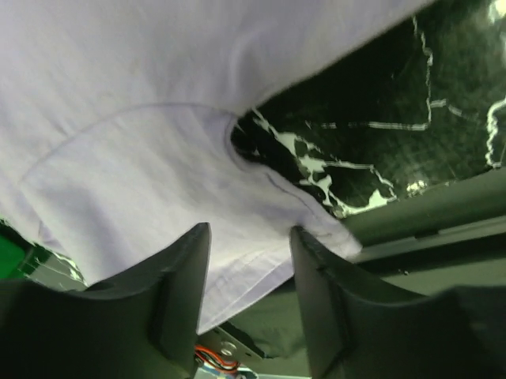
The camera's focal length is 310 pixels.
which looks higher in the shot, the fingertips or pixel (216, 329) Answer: the fingertips
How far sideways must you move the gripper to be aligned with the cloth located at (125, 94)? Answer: left by 5.1cm
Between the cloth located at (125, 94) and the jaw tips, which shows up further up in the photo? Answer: the cloth located at (125, 94)
